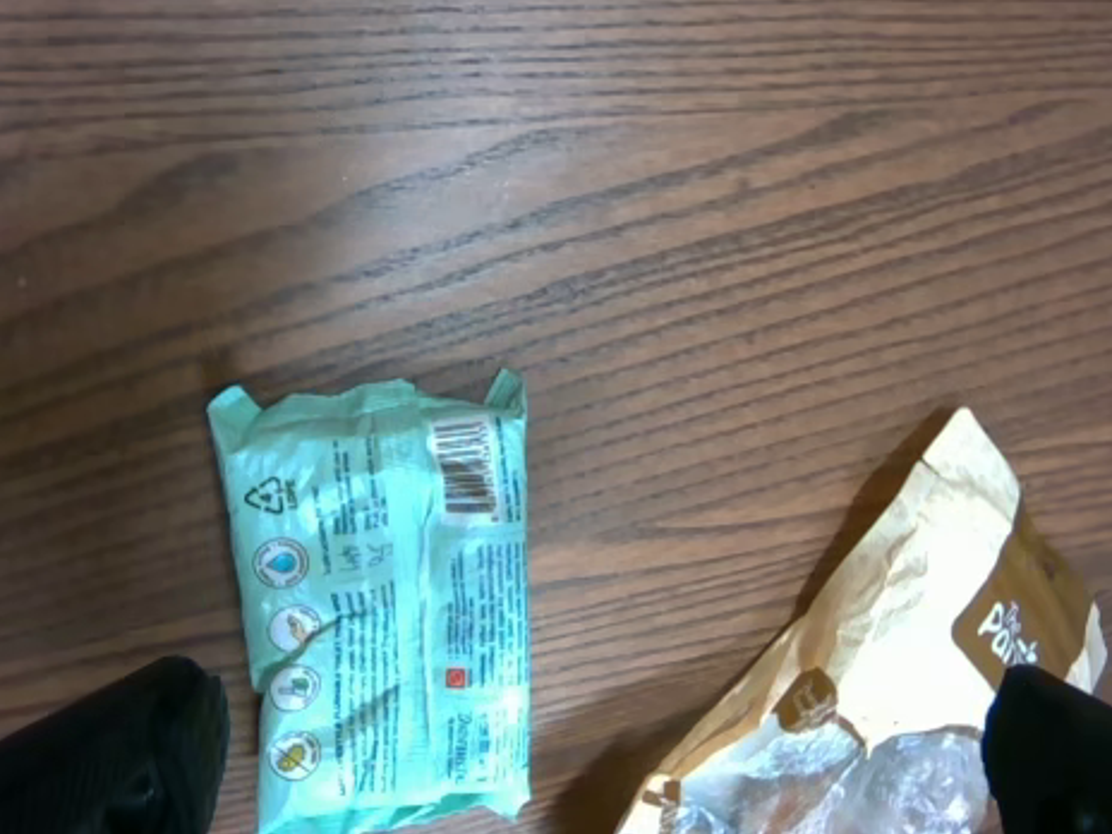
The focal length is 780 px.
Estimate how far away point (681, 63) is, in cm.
21.5
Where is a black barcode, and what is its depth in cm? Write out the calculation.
Pixel: (466, 458)
Endpoints: (460, 423), (468, 512)
Size in the image = √((468 − 460)² + (512 − 423)²) = 89 px
Real size ≈ 2.3 cm
Distance from the camera = focal length × real size / size in the image = 780 × 2.3 / 89 = 20.2 cm
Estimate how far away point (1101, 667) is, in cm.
31.3
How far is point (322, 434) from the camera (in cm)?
19.1
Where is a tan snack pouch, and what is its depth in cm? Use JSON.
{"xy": [950, 602], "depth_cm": 25.5}
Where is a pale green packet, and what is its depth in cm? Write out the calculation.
Pixel: (375, 473)
Endpoints: (246, 619), (525, 602)
Size in the image = √((525 − 246)² + (619 − 602)²) = 280 px
Real size ≈ 7.1 cm
Distance from the camera = focal length × real size / size in the image = 780 × 7.1 / 280 = 19.8 cm
